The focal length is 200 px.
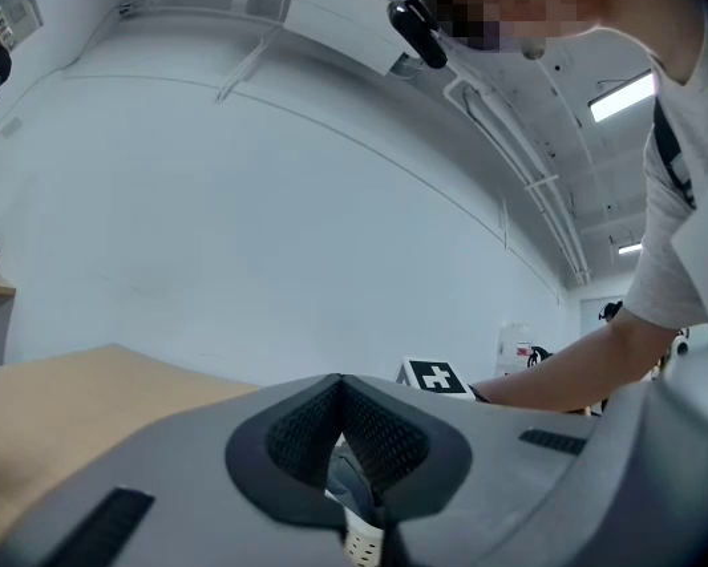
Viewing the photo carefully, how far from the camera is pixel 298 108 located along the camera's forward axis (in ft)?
3.176

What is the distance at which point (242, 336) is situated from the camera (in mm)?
732

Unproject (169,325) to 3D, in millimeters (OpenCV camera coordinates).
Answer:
(-720, 175, 603)

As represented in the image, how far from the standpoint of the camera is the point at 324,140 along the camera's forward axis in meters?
1.022

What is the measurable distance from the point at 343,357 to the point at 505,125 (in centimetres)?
219.6

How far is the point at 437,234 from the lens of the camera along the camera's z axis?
1.340 m

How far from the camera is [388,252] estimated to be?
111.5 centimetres

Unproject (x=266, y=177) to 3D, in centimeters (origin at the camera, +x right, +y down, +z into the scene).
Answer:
(-42.1, -51.7, 84.7)

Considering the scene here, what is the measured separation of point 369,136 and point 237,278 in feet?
4.081

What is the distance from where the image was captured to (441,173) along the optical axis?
1.512 m

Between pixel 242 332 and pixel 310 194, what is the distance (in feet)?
2.371

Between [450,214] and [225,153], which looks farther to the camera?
[450,214]

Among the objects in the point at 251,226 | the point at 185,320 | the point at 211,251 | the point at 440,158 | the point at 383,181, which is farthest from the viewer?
the point at 440,158

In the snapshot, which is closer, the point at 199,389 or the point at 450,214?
the point at 199,389

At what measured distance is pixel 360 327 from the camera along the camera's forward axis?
3.200ft

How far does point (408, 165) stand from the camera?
1.320 meters

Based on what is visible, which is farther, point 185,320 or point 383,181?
point 383,181

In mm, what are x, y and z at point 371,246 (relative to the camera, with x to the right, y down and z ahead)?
(94, -200, 1066)

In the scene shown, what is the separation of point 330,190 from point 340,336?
74.9cm

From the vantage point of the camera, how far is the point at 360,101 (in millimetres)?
1227

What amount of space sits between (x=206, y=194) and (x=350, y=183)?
2.429 feet

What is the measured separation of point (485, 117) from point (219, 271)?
2.193 m

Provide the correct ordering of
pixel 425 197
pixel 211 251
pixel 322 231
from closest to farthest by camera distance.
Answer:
1. pixel 211 251
2. pixel 322 231
3. pixel 425 197
